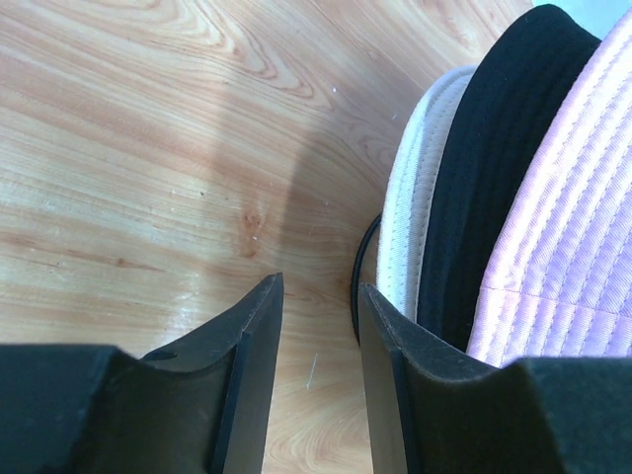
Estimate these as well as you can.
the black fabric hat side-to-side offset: 0.081m to the right
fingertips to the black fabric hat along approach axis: 0.071m
